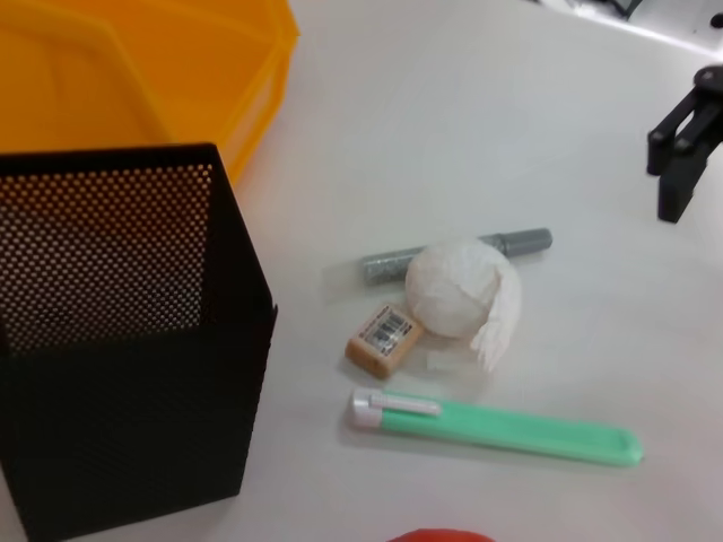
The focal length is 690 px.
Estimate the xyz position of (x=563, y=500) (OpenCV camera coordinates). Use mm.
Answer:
(84, 91, 278)

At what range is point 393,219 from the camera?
0.372m

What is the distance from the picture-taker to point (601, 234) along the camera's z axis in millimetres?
400

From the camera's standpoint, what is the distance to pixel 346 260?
344 mm

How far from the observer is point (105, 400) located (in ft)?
0.581

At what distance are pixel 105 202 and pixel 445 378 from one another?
16.4cm

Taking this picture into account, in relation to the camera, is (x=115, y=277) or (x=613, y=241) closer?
(x=115, y=277)

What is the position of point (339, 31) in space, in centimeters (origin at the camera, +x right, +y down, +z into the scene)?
(-1.1, -17.4, 49.5)

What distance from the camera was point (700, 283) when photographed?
0.388 metres

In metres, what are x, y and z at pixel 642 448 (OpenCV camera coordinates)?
(0.123, 0.075, 0.296)

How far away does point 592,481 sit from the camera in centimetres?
28.7

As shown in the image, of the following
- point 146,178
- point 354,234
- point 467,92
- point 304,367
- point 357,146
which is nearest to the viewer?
point 146,178

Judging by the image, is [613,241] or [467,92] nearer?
[613,241]

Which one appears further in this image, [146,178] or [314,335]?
[314,335]

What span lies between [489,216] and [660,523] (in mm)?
179

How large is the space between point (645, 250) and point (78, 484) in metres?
0.324

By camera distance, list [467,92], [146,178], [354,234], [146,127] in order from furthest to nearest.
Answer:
[467,92]
[354,234]
[146,127]
[146,178]

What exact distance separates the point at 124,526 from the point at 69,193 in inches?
4.52

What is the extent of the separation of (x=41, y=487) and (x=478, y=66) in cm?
41.2

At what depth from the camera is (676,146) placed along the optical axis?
0.818ft

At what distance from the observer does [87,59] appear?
24.4 centimetres

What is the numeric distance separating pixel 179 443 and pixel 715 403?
0.842ft

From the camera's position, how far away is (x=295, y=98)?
429 millimetres
